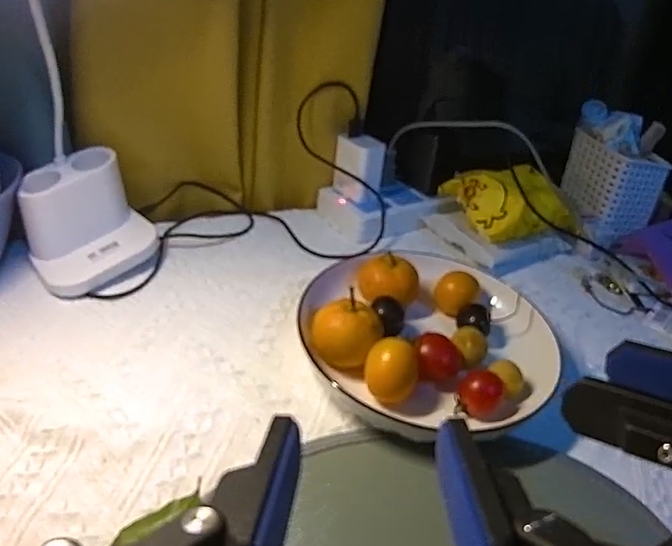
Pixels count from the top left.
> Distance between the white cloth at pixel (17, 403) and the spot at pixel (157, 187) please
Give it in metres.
0.246 metres.
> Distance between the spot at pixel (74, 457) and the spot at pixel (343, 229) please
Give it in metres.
0.311 metres.
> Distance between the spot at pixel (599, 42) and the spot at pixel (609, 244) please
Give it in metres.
0.413 metres.
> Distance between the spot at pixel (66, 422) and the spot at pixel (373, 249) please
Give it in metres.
0.300 metres.
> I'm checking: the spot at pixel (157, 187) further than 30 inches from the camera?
No.
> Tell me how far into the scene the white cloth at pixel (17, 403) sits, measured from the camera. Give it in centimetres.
23.5 centimetres.
